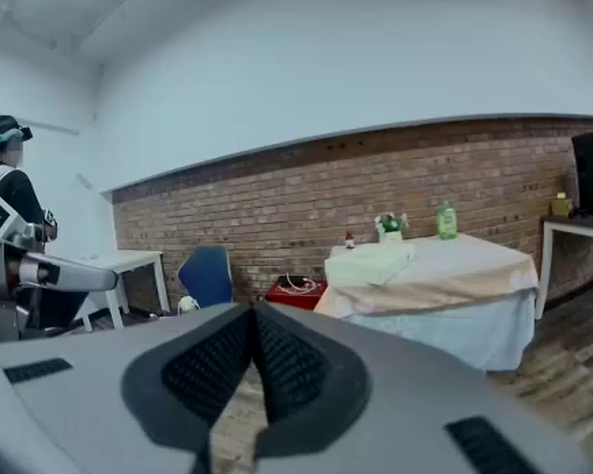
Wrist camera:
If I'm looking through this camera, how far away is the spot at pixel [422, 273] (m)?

0.716 m

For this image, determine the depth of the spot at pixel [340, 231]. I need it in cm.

130.1 cm

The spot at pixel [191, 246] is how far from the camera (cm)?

152.4 cm

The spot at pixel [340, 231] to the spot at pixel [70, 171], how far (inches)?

102.0 in

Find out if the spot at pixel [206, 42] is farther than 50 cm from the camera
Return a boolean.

True

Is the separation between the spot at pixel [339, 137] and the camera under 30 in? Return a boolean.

False

